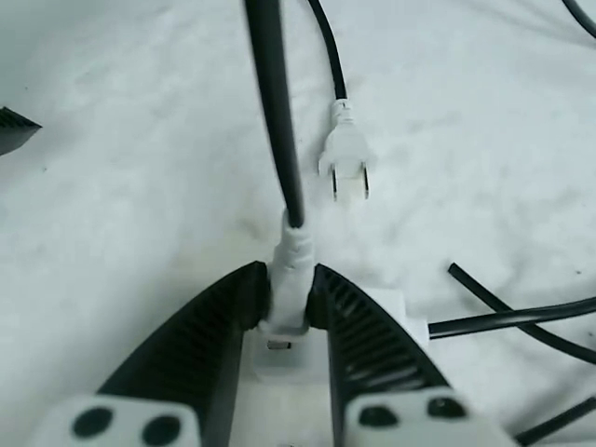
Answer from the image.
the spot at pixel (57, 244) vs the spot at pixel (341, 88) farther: spot at pixel (341, 88)
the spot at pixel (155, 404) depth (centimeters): 7.7
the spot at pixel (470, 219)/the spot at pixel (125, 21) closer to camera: spot at pixel (470, 219)
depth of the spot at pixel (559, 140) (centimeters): 19.2
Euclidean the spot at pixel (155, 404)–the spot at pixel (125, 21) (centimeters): 21.2
